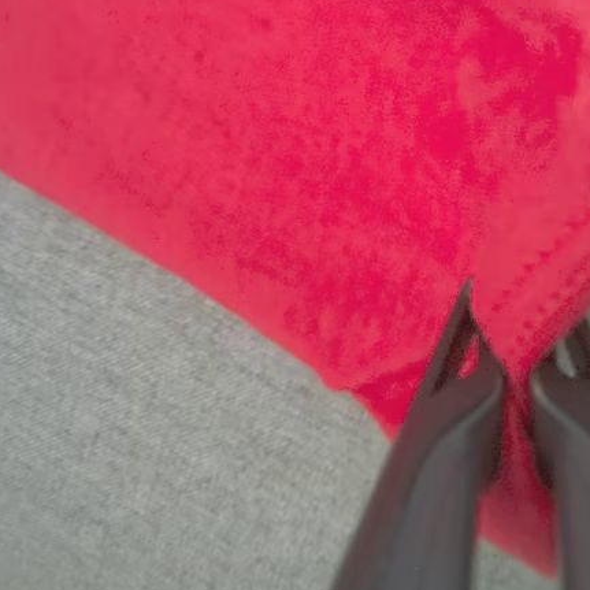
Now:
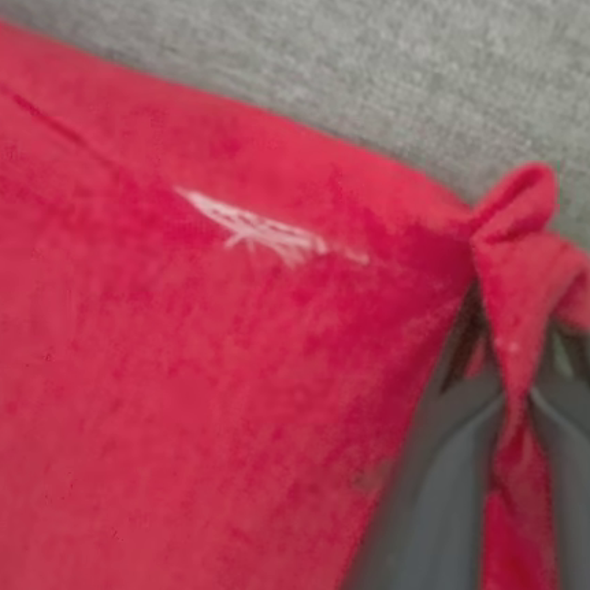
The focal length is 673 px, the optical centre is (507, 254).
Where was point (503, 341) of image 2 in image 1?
moved
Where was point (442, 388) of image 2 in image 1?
on the gripper
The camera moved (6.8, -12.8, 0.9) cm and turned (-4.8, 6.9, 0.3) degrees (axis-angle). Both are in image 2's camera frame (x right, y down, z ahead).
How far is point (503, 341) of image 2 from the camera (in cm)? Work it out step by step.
Same point in image 1: it moved, so can't triangulate
Estimated depth: about 8.6 cm
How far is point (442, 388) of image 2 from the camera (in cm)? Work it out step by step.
Same point in image 1: it moves with the camera, so can't triangulate
Estimated depth: about 8.1 cm
